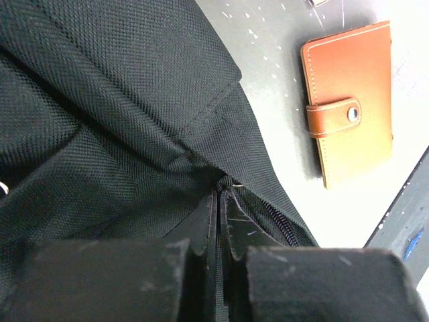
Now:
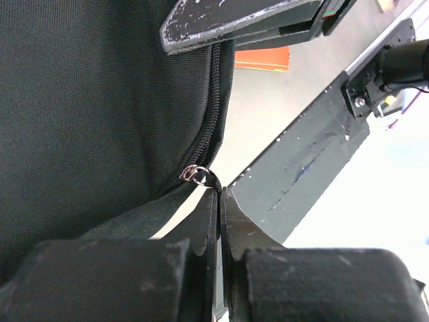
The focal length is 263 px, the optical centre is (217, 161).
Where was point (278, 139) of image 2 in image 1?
[380, 226]
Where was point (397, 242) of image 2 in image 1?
out of view
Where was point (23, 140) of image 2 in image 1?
out of view
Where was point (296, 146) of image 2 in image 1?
[401, 222]
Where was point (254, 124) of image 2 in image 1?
[352, 224]
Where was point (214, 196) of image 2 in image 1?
on the gripper
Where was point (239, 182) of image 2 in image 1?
hidden
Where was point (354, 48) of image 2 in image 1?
out of view
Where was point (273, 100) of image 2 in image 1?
[371, 188]
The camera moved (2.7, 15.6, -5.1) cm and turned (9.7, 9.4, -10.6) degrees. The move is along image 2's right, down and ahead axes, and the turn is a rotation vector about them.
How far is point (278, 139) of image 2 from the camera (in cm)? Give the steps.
Same point in image 1: (380, 226)
Lens distortion: small
Corrected for the turn = (380, 226) rotated by (-9.7, -9.4, 10.6) degrees = (316, 293)
Shift in y = 293 − 139 = 154 px
Pixels from centre = 293 − 161 = 132 px
Depth = (focal length × move down − pixels from centre × move ahead) ÷ shift = (263 × 15.6 − 132 × (-5.1)) ÷ 154 = (4102.8 − (-673.2)) ÷ 154 = 4776 ÷ 154 = 31.0 cm
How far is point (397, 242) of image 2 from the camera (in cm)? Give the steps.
Same point in image 1: out of view, so can't triangulate
Depth by eye ≈ 50.4 cm
